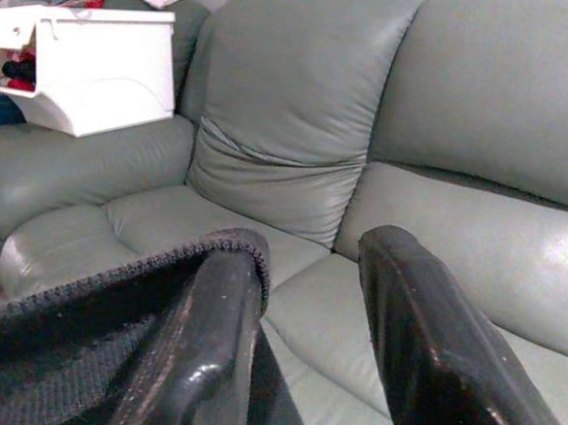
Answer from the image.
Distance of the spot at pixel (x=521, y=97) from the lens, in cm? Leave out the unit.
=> 68.1
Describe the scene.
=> A grey-green, leather-look sofa with padded cushions fills most of the view. A white plastic bin with some items inside rests on its arm at the upper left. In the foreground are two dark gripper fingers, with dark ribbed fabric at the left one.
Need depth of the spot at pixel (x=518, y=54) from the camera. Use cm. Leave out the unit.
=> 67.9
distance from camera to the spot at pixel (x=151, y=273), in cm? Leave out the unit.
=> 8.8
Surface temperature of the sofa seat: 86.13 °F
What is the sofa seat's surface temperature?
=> 86.13 °F
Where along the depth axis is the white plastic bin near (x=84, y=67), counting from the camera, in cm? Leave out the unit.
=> 88.2
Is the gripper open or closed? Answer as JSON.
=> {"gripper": "open"}
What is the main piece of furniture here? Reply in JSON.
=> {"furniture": "sofa"}
